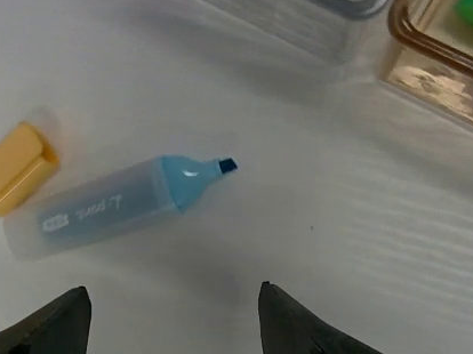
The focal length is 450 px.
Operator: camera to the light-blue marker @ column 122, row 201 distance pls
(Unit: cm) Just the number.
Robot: 17.8
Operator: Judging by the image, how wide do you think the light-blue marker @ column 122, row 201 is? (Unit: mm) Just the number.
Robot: 24
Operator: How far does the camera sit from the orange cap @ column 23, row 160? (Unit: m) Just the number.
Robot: 0.183
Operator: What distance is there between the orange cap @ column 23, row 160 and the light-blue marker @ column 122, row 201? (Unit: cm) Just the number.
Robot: 4.5
